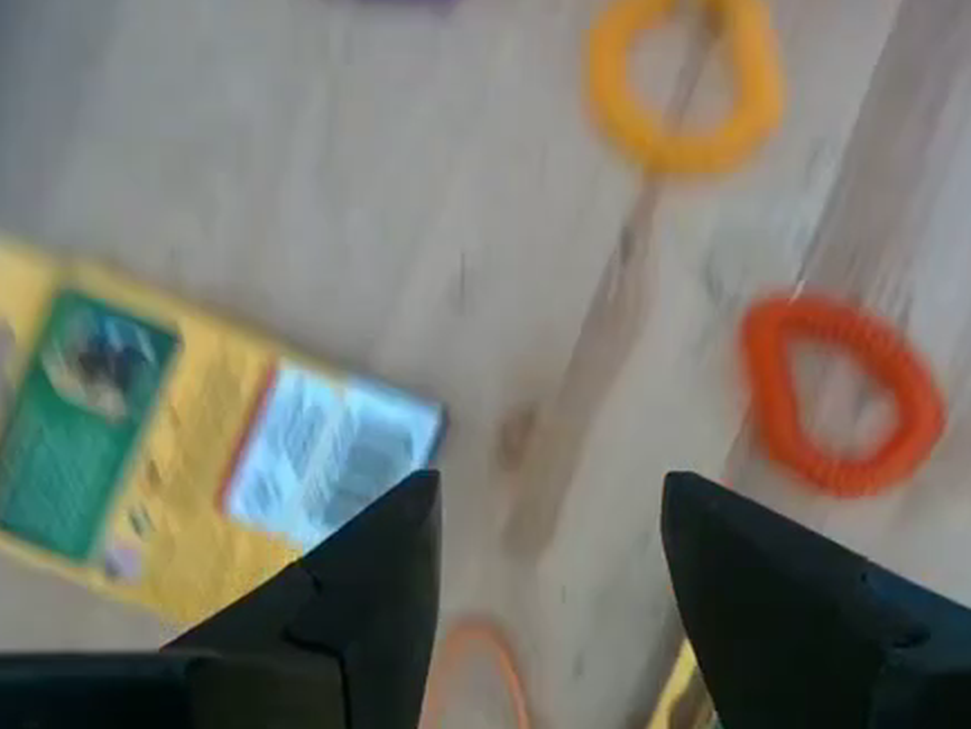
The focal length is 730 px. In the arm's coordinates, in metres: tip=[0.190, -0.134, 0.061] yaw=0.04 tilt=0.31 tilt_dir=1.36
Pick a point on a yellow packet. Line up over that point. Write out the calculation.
Yellow packet: pixel (160, 451)
Spot straight below the gripper: (506, 428)
Error right in the image ≈ -0.085 m
Error up in the image ≈ -0.003 m
Image right, in the arm's axes = (cos(yaw), sin(yaw)) = (cos(0.04), sin(0.04)) = (0.999, 0.040)
Image up, in the arm's axes = (-sin(yaw), cos(yaw)) = (-0.040, 0.999)
Move = error right * image right + error up * image up = -0.085 * (0.999, 0.040) + (-0.003) * (-0.040, 0.999) = (-0.085, -0.006) m
Target = tip + move = (0.190, -0.134) + (-0.085, -0.006) = (0.105, -0.140) m
Length of the move = sqrt((-0.085)^2 + (-0.006)^2) = 0.085 m
Lined up before moving (within 0.02 m)? 0.085 >= 0.02, so no
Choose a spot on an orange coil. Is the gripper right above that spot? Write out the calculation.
Orange coil: pixel (842, 395)
Spot straight below the gripper: (506, 428)
Error right in the image ≈ 0.087 m
Error up in the image ≈ 0.008 m
Image right, in the arm's axes = (cos(yaw), sin(yaw)) = (cos(0.04), sin(0.04)) = (0.999, 0.040)
Image up, in the arm's axes = (-sin(yaw), cos(yaw)) = (-0.040, 0.999)
Move = error right * image right + error up * image up = 0.087 * (0.999, 0.040) + 0.008 * (-0.040, 0.999) = (0.087, 0.011) m
Target = tip + move = (0.190, -0.134) + (0.087, 0.011) = (0.277, -0.123) m
Length of the move = sqrt(0.087^2 + 0.011^2) = 0.088 m
Lined up (within 0.02 m)? 0.088 >= 0.02, so no
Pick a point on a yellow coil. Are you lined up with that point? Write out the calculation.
Yellow coil: pixel (676, 59)
Spot straight below the gripper: (506, 428)
Error right in the image ≈ 0.044 m
Error up in the image ≈ 0.094 m
Image right, in the arm's axes = (cos(yaw), sin(yaw)) = (cos(0.04), sin(0.04)) = (0.999, 0.040)
Image up, in the arm's axes = (-sin(yaw), cos(yaw)) = (-0.040, 0.999)
Move = error right * image right + error up * image up = 0.044 * (0.999, 0.040) + 0.094 * (-0.040, 0.999) = (0.040, 0.096) m
Target = tip + move = (0.190, -0.134) + (0.040, 0.096) = (0.230, -0.038) m
Length of the move = sqrt(0.040^2 + 0.096^2) = 0.104 m
Lined up (within 0.02 m)? 0.104 >= 0.02, so no
